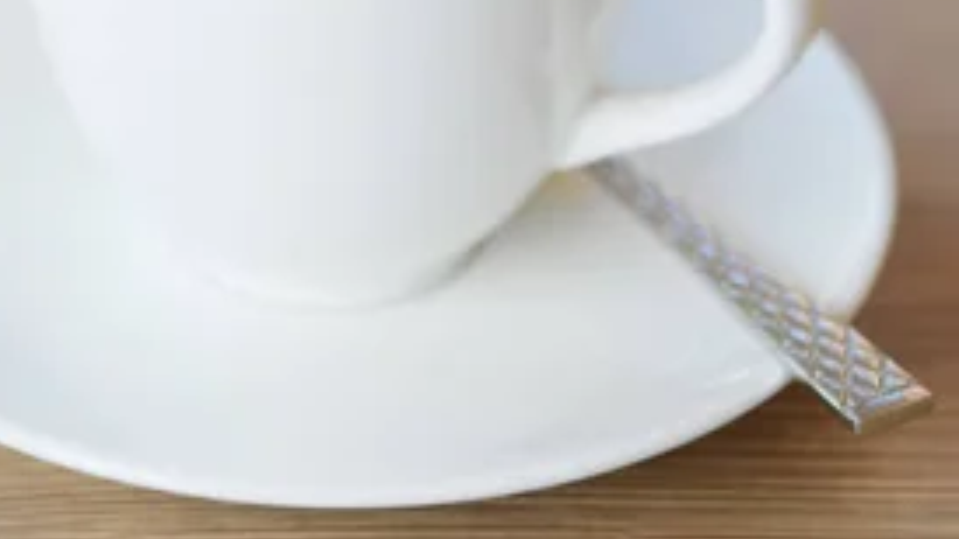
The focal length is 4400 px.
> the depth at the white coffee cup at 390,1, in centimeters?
54.9 centimeters.
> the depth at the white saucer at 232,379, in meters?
Approximately 0.563 meters.
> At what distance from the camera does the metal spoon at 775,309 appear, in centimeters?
It's about 56.4 centimeters away.
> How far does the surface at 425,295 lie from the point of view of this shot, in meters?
Around 0.583 meters.
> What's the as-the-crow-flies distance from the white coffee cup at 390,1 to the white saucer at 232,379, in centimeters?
approx 5.5 centimeters
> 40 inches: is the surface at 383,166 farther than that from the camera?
no
